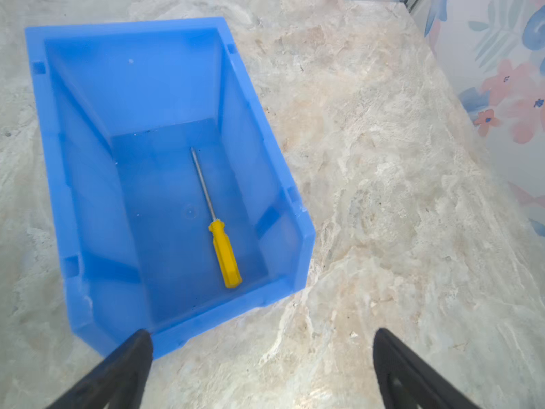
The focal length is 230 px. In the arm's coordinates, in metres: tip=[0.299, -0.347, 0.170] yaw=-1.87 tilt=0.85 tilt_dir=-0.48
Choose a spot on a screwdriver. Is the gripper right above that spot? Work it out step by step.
Screwdriver: at (216, 227)
Going straight down, the gripper lands at: (235, 320)
Offset right in the image ≈ -0.021 m
Offset up in the image ≈ 0.085 m
Image right, in the arm's axes = (cos(yaw), sin(yaw)) = (cos(-1.87), sin(-1.87)) = (-0.295, -0.956)
Image up, in the arm's axes = (-sin(yaw), cos(yaw)) = (0.956, -0.295)
Move = offset right · image right + offset up · image up = -0.021 · (-0.295, -0.956) + 0.085 · (0.956, -0.295) = (0.087, -0.005) m
Target = tip + move = (0.299, -0.347) + (0.087, -0.005) = (0.386, -0.352) m
Distance to move = √(0.087² + (-0.005)²) = 0.087 m
Lined up (within 0.02 m)? 0.087 ≥ 0.02, so no
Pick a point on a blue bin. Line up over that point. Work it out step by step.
Blue bin: at (143, 91)
Going straight down, the gripper lands at: (235, 320)
Offset right in the image ≈ -0.105 m
Offset up in the image ≈ 0.205 m
Image right, in the arm's axes = (cos(yaw), sin(yaw)) = (cos(-1.87), sin(-1.87)) = (-0.295, -0.956)
Image up, in the arm's axes = (-sin(yaw), cos(yaw)) = (0.956, -0.295)
Move = offset right · image right + offset up · image up = -0.105 · (-0.295, -0.956) + 0.205 · (0.956, -0.295) = (0.227, 0.040) m
Target = tip + move = (0.299, -0.347) + (0.227, 0.040) = (0.526, -0.307) m
Distance to move = √(0.227² + 0.040²) = 0.230 m
Lined up before moving (within 0.02 m)? 0.230 ≥ 0.02, so no
